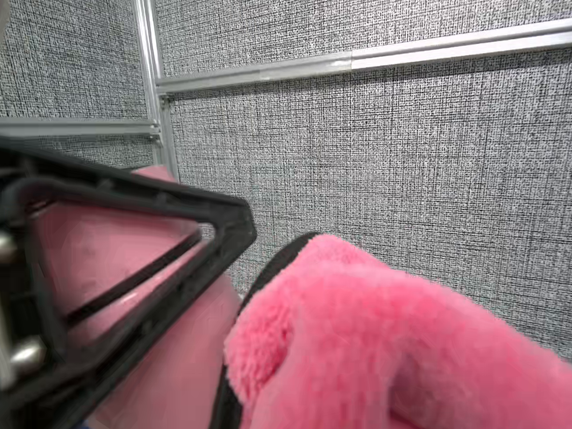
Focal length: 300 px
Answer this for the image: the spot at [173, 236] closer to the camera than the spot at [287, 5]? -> yep
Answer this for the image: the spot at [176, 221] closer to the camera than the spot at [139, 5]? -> yep
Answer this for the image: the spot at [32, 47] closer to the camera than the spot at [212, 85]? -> yep
